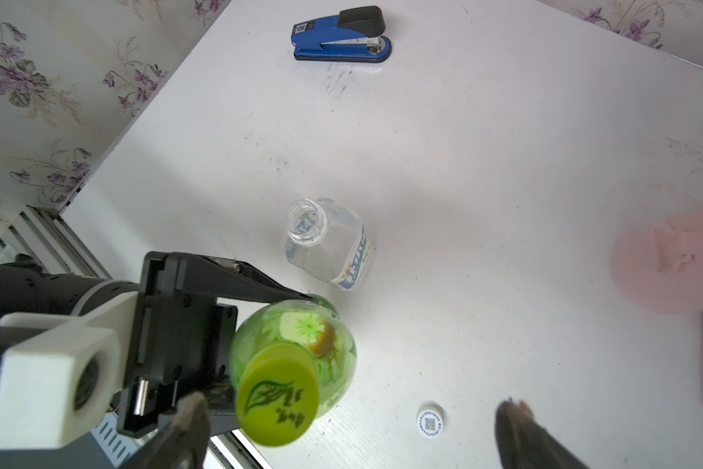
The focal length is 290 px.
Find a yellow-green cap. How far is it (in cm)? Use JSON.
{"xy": [279, 395], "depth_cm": 10.1}
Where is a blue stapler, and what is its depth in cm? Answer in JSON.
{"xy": [342, 38], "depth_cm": 42.3}
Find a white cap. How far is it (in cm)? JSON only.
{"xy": [430, 414], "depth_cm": 33.6}
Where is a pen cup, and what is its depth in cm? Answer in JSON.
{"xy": [671, 275], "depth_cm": 28.2}
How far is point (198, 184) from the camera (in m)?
0.463
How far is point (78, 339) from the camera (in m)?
0.104
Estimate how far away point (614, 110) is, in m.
0.369
